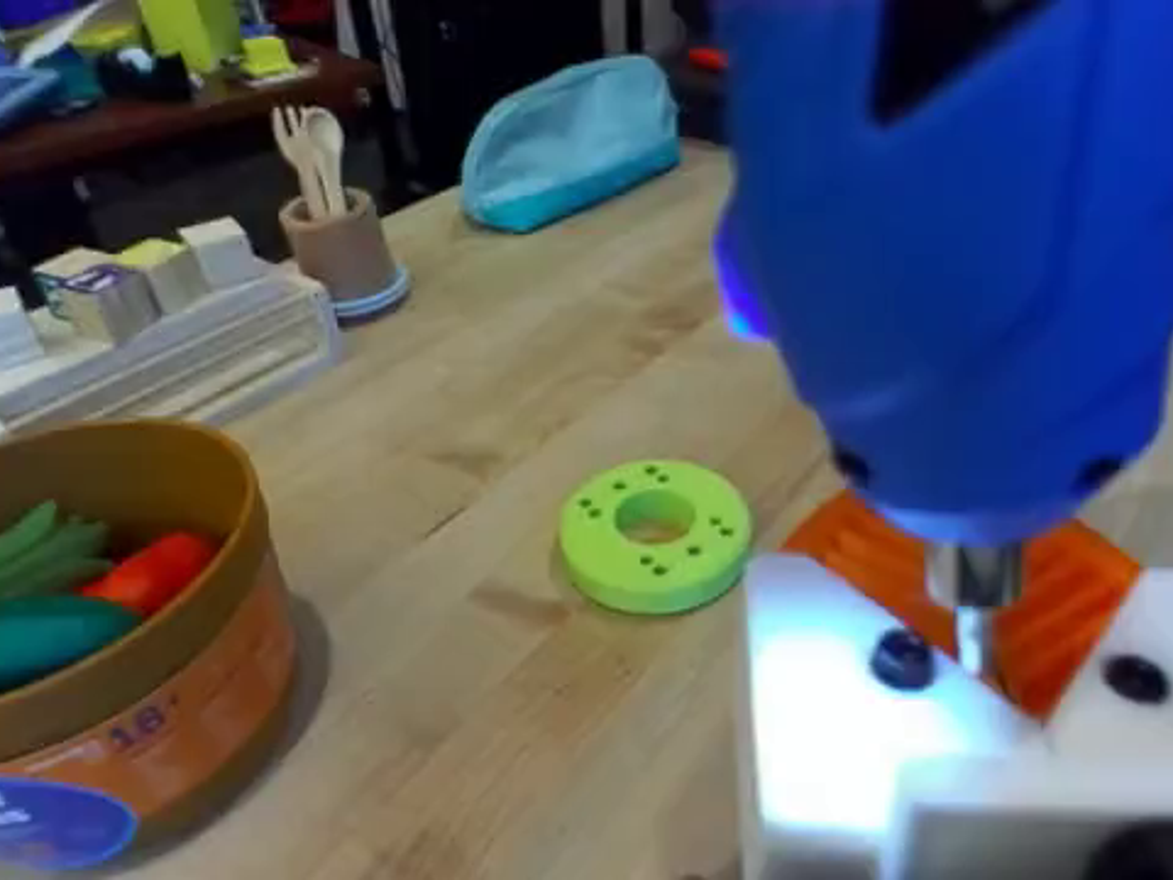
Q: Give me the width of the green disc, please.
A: Approximately 3.3 inches
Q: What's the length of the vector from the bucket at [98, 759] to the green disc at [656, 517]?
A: Approximately 9.2 inches
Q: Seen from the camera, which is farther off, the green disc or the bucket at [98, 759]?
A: The green disc
